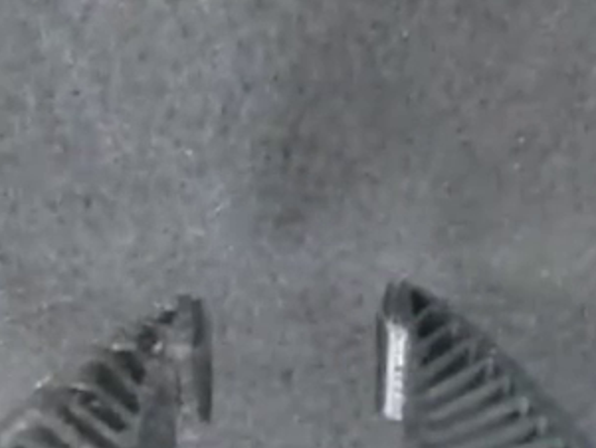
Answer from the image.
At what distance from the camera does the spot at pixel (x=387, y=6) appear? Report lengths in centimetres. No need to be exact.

12cm

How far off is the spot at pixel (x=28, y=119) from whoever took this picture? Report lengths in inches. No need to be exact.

5in

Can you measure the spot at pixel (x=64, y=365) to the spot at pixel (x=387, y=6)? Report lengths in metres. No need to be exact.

0.08m

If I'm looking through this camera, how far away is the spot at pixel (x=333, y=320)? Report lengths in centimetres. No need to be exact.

14cm

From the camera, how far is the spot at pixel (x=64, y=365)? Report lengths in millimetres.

145mm

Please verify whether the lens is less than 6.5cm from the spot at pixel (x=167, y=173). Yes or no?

No

